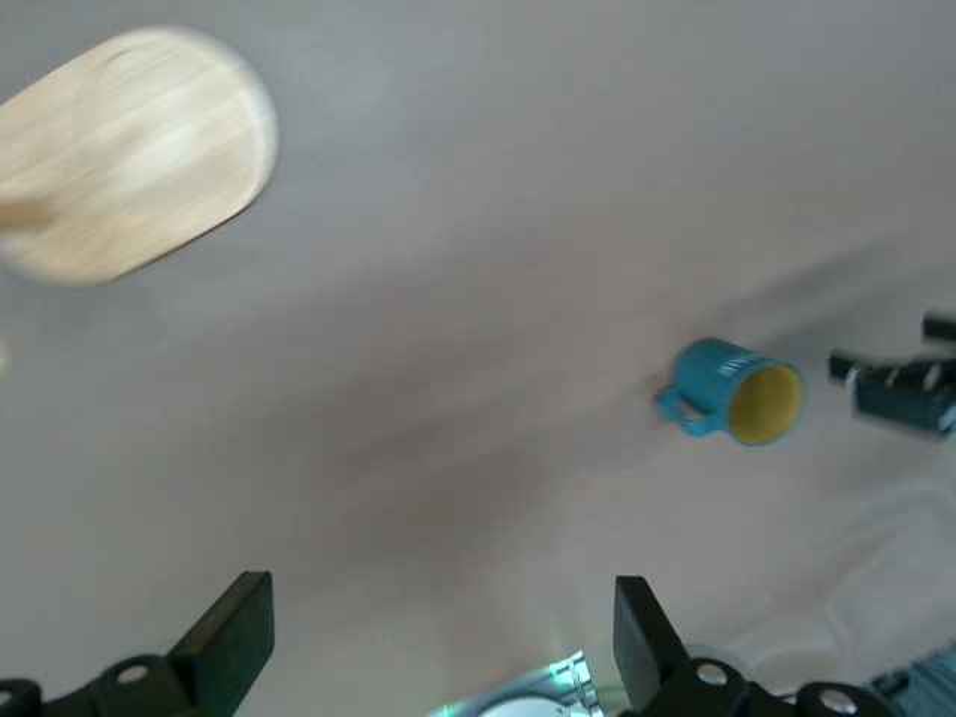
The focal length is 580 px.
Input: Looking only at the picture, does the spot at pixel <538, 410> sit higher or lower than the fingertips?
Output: The spot at pixel <538, 410> is higher in the picture.
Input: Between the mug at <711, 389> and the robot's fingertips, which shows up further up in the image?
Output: The mug at <711, 389> is further up in the image.
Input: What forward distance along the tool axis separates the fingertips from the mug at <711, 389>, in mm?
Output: It's 359 mm.
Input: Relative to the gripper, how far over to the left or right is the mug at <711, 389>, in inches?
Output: That's 8.5 in right.
